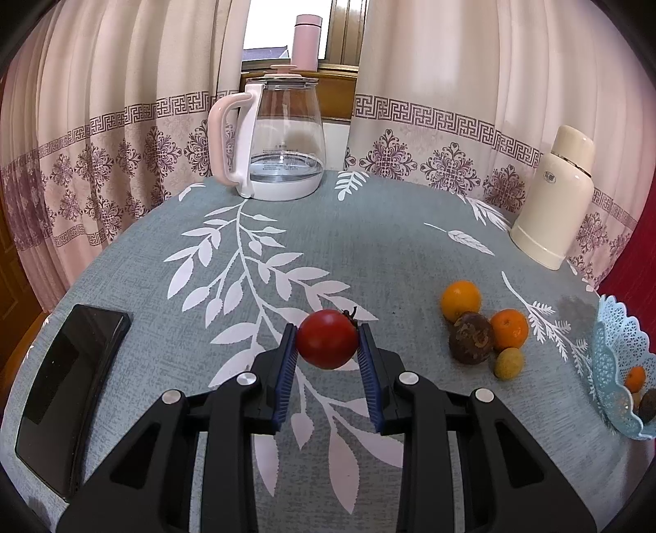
Would it be false to say the small yellow fruit at x=509, y=365 is to the right of the red tomato at x=326, y=337 from the camera's view?
no
To drag a cursor across this photo from the red tomato at x=326, y=337 to the small yellow fruit at x=509, y=365, which way would you move the mouse, right or left?
right
